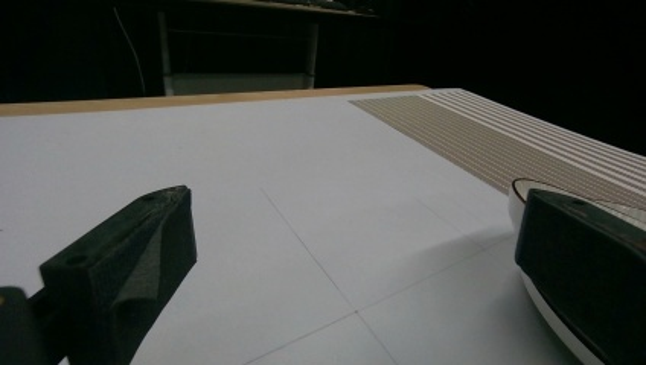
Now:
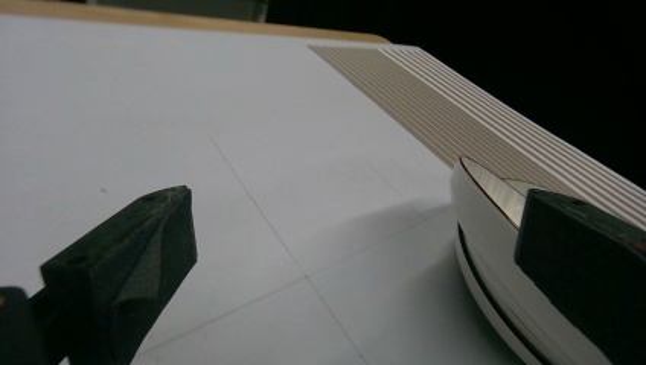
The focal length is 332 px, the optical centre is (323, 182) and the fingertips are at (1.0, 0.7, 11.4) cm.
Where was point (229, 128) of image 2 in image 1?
[276, 177]
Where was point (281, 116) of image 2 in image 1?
[325, 163]
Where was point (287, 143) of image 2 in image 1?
[332, 187]
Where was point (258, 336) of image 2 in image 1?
out of view
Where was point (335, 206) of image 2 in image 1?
[385, 242]
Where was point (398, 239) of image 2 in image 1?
[456, 271]
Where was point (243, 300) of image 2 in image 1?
[291, 336]
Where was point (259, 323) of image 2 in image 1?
[308, 359]
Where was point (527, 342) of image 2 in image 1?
out of view
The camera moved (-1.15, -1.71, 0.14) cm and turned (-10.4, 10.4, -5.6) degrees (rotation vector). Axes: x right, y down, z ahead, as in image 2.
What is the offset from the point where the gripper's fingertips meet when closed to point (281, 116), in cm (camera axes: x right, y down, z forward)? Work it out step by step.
Match in image 1: (325, 163)
Lens distortion: small
Without the rotation = (325, 163) rotated by (10.4, -10.4, 5.6) degrees = (268, 98)
Disparity in y = 98 - 116 = -18 px
Pixels from centre = 98 - 182 = -84 px
Depth = (focal length * move down - pixels from centre * move ahead) / disparity = (332 * (-1.71) - (-84) * 0.14) / (-18) = (-567.72 - (-11.76)) / (-18) = -555.96 / (-18) = 30.9 cm
Right of the camera = (x - centre x) * depth / focal length = (281 - 323) * 30.9 / 332 = -3.9 cm
Down from the camera = (y - centre y) * depth / focal length = (116 - 182) * 30.9 / 332 = -6.1 cm
From the fingertips = (right, down, depth) - fingertips = (-3.9, -6.1, 30.9) - (1.0, 0.7, 11.4) = (-4.9, -6.8, 19.5) cm
Would the fingertips close on that exact spot? no
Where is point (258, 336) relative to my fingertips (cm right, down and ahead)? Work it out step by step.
Match in image 1: out of view, so can't triangulate
Estimated depth ~ 15.9 cm
Right of the camera = (x - centre x) * depth / focal length = (258 - 323) * 15.9 / 332 = -3.1 cm
Down from the camera = (y - centre y) * depth / focal length = (336 - 182) * 15.9 / 332 = 7.4 cm
From the fingertips = (right, down, depth) - fingertips = (-3.1, 7.4, 15.9) - (1.0, 0.7, 11.4) = (-4.1, 6.7, 4.5) cm
Would the fingertips close on that exact spot? no
